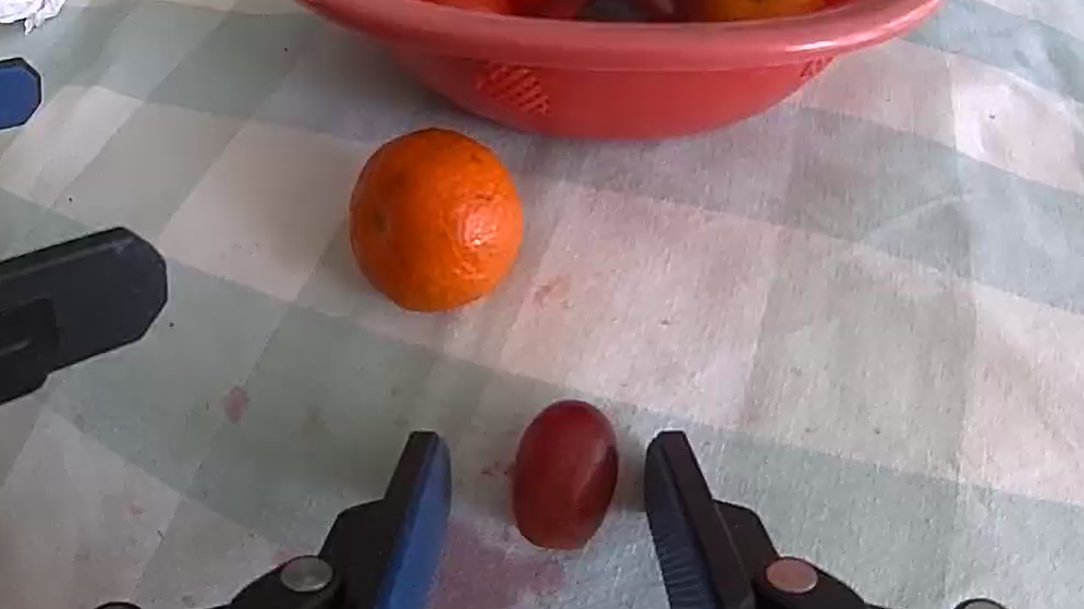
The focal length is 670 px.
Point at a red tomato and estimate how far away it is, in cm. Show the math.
Location: (569, 461)
Edges: (564, 401), (564, 548)
Size in the image = 548 − 401 = 147 px
Real size ≈ 2.7 cm
Depth = focal length × real size ÷ size in the image = 670 × 2.7 ÷ 147 = 12.3 cm
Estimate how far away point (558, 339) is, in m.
0.148
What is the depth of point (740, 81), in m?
0.139
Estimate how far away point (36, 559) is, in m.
0.118
